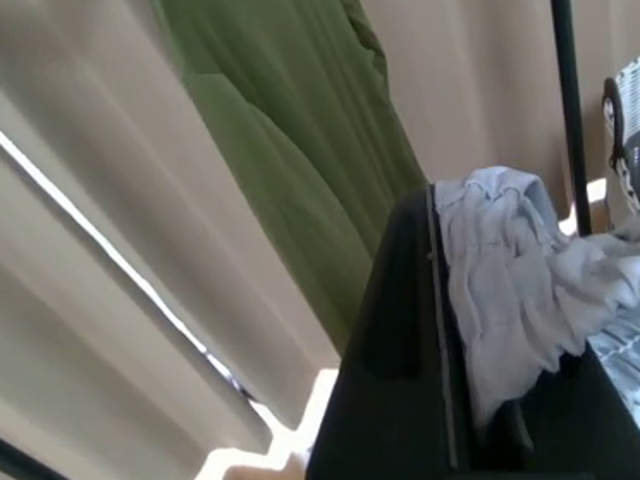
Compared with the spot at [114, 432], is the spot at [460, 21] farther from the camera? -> no
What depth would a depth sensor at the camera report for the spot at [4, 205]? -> It's about 0.687 metres away.
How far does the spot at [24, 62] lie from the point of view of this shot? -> I'd estimate 0.621 metres.
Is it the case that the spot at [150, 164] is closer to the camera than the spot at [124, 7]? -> no
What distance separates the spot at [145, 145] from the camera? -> Looks like 0.723 metres.
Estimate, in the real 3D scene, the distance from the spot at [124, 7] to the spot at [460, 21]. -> ~0.445 metres
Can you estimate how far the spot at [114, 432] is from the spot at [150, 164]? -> The distance is about 0.457 metres.
